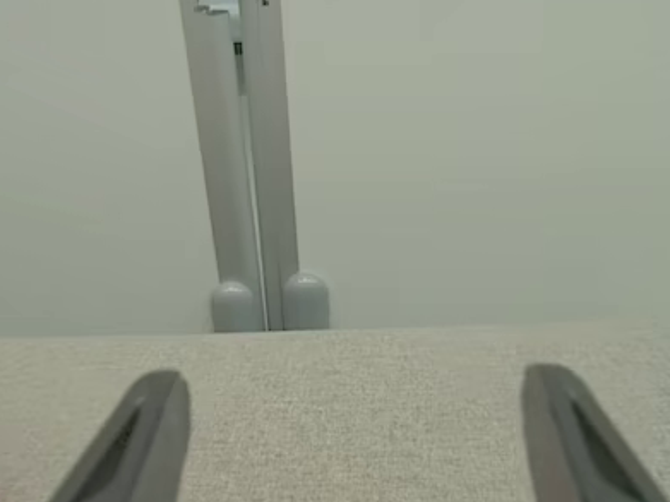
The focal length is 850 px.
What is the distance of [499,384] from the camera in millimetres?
347

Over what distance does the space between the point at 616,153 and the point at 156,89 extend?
1.119 feet

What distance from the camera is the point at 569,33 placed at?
0.598 m

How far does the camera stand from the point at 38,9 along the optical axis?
599mm

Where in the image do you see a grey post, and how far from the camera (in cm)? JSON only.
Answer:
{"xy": [239, 55], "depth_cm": 62.4}

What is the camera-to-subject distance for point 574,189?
2.112ft

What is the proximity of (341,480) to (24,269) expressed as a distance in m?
0.473

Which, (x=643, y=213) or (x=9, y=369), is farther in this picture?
(x=643, y=213)

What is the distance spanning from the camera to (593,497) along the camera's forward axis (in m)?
0.084

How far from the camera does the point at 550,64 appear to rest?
1.995 feet

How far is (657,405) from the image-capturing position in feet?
1.081

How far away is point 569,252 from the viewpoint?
66.6cm

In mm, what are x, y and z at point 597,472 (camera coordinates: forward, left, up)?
(89, -28, -24)

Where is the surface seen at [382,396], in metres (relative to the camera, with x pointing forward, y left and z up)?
(0.342, -0.020, -0.060)

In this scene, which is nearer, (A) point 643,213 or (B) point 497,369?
(B) point 497,369

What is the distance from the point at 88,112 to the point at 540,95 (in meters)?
0.332

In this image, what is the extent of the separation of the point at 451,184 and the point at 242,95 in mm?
172
